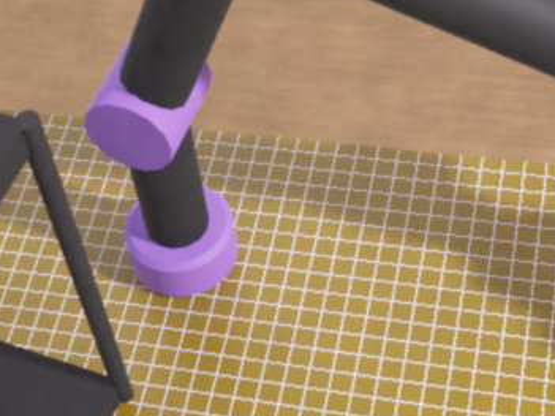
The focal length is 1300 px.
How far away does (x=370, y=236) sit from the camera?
83.1 cm

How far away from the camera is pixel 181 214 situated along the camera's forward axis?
0.77m

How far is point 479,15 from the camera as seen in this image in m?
0.60

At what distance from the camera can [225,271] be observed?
31.97 inches

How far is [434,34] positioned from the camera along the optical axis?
1.86 m

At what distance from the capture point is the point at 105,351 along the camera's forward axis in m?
0.72

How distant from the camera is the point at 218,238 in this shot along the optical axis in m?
0.80

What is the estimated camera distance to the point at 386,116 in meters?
1.77
